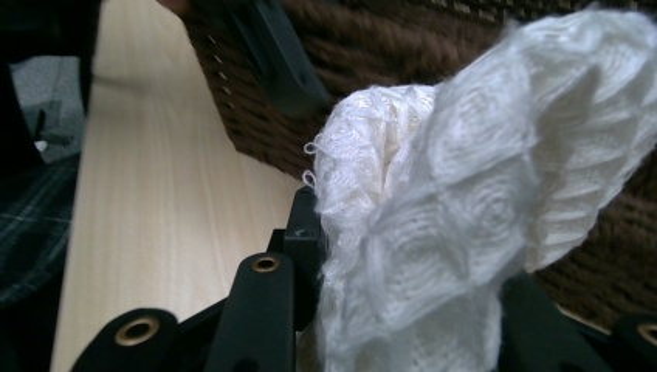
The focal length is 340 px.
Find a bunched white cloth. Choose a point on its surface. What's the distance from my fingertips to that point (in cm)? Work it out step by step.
Where the fingertips would meet: pixel (354, 205), depth ≈ 11.2 cm
Bunched white cloth: pixel (465, 202), depth ≈ 5.6 cm
Ahead = object depth - fingertip depth = 5.6 - 11.2 = -5.6 cm
Right of the fingertips ≈ 1.4 cm
Down from the fingertips ≈ -0.4 cm
Straight-line distance = sqrt(ahead^2 + right^2 + down^2) = sqrt((-5.6)^2 + 1.4^2 + (-0.4)^2) = 5.8 cm
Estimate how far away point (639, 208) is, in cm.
11.4
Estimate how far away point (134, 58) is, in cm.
30.1
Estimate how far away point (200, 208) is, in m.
0.212
